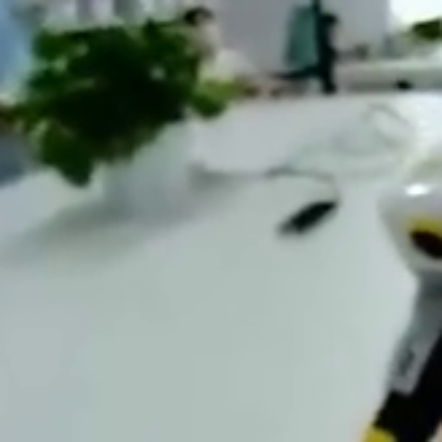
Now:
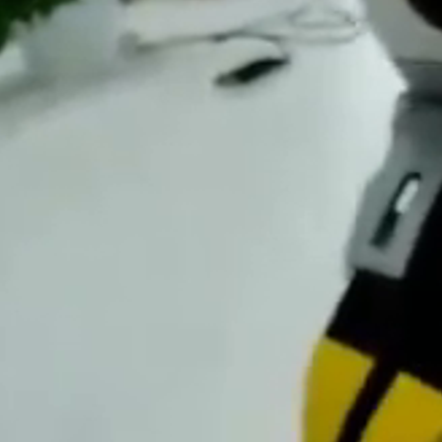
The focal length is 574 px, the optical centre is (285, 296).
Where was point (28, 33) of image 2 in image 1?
[110, 171]
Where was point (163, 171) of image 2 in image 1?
[243, 323]
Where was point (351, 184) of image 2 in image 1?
[387, 338]
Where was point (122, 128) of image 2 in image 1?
[204, 274]
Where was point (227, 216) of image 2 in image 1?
[296, 368]
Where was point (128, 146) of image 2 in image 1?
[211, 295]
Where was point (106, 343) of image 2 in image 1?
out of view
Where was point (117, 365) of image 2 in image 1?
out of view
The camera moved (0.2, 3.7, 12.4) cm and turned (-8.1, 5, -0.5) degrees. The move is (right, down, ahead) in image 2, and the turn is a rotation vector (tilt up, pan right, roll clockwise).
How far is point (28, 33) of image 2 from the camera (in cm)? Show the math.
Match in image 1: (110, 171)
Lens distortion: too large to triangulate
Depth ~ 63.7 cm
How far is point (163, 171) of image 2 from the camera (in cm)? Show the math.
Match in image 1: (243, 323)
Lens distortion: too large to triangulate
Depth ~ 37.6 cm
